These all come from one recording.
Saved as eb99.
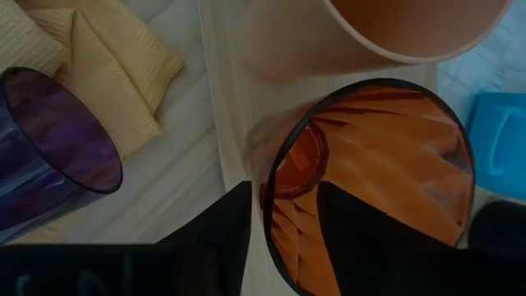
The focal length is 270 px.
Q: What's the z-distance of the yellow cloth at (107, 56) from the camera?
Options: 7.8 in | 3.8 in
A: 7.8 in
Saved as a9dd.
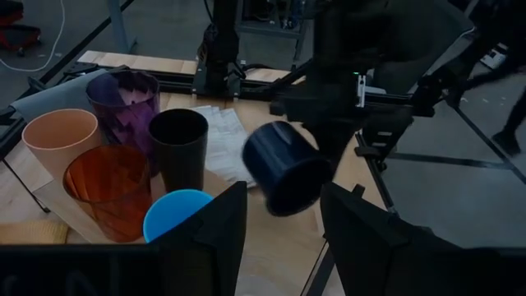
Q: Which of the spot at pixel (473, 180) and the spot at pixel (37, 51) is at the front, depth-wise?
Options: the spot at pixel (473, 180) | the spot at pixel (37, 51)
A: the spot at pixel (473, 180)
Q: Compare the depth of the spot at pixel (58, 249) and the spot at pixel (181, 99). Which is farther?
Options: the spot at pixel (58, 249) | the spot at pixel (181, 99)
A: the spot at pixel (181, 99)
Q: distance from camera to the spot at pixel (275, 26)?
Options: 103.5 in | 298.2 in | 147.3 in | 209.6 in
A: 103.5 in
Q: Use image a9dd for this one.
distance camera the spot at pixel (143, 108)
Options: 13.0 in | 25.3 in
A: 13.0 in
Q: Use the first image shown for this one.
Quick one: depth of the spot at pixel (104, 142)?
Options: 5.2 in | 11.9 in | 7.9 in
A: 7.9 in
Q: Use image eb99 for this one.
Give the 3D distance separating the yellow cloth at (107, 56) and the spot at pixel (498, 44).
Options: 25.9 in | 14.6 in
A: 14.6 in
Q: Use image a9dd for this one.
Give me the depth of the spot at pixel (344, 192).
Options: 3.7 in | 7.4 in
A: 3.7 in
